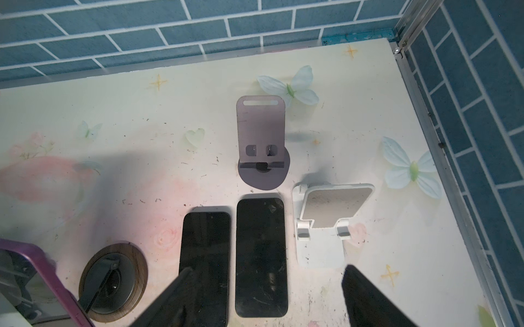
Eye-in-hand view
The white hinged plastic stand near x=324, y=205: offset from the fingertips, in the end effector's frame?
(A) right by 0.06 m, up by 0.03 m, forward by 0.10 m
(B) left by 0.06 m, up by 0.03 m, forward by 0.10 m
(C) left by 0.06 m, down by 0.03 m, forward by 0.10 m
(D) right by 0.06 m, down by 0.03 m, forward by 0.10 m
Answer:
D
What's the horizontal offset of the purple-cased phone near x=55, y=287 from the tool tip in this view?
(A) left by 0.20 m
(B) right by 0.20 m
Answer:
A
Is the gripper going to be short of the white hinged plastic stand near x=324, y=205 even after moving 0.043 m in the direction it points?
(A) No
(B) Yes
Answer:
B
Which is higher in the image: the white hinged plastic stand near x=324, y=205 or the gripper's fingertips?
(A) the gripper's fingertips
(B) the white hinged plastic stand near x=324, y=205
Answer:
B
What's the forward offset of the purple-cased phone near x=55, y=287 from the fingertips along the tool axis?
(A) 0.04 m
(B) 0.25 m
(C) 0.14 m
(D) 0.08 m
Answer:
A
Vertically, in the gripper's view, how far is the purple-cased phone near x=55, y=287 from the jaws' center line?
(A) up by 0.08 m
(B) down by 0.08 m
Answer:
B
